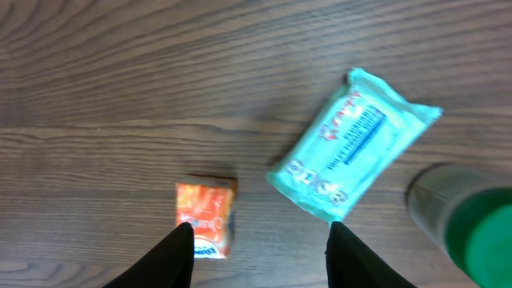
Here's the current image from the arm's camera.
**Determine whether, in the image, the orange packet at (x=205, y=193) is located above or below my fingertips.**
above

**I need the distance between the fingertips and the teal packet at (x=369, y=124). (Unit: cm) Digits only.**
14.6

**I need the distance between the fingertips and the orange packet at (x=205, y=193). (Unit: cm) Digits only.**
14.4

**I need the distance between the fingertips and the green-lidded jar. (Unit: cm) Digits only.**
15.7

